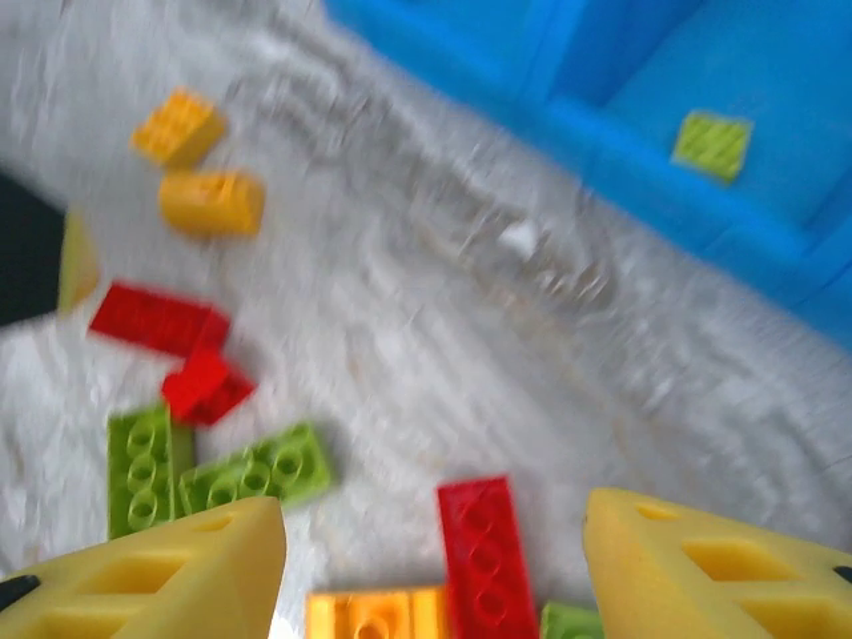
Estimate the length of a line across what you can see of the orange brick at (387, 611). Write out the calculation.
True span ≈ 5.7 cm
Edge pixels: (306, 611), (445, 611)
Apparent span = 445 − 306 = 139 px
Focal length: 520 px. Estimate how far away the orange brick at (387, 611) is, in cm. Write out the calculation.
Depth = focal length × true span / apparent span = 520 × 5.7 / 139 = 21.3 cm
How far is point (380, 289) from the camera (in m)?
0.280
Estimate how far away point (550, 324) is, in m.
0.263
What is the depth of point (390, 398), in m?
0.259
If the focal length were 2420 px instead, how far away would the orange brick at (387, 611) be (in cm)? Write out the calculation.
Depth = focal length × true span / apparent span = 2420 × 5.7 / 139 = 99.2 cm
